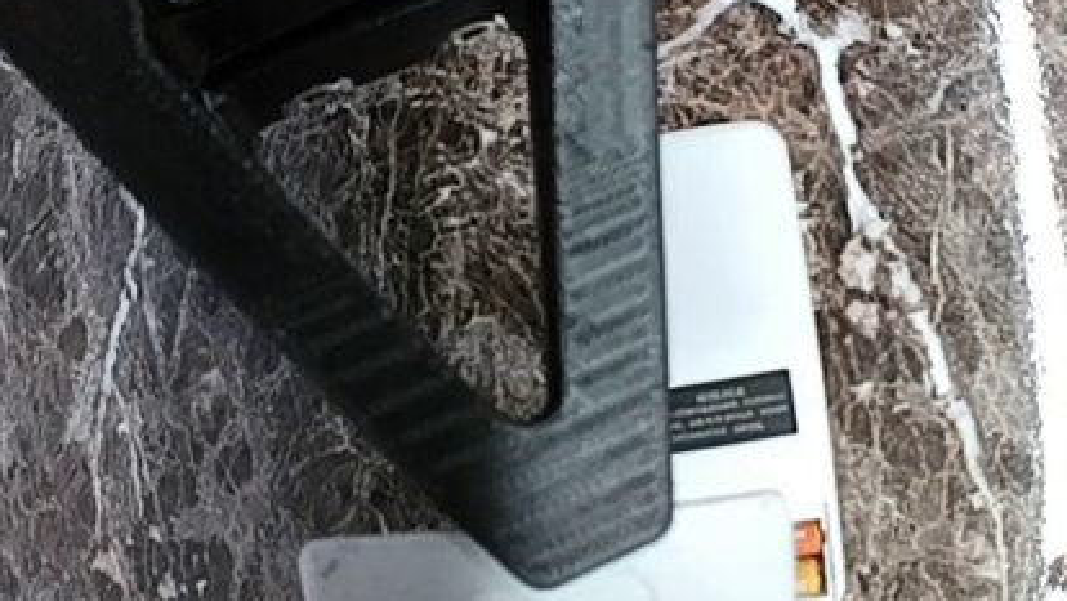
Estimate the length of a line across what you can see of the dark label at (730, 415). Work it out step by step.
Actual size ≈ 1.6 cm
Edges: (725, 380), (735, 441)
Apparent size = sqrt((735 - 725)^2 + (441 - 380)^2) = 62 px
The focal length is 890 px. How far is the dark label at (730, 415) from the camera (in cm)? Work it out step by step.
Distance from the camera = focal length * actual size / apparent size = 890 * 1.6 / 62 = 23.0 cm
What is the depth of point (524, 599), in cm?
8.0
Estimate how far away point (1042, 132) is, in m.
0.22
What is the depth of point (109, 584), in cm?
28.1
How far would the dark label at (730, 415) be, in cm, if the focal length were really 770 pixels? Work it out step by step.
Distance from the camera = focal length * actual size / apparent size = 770 * 1.6 / 62 = 19.9 cm
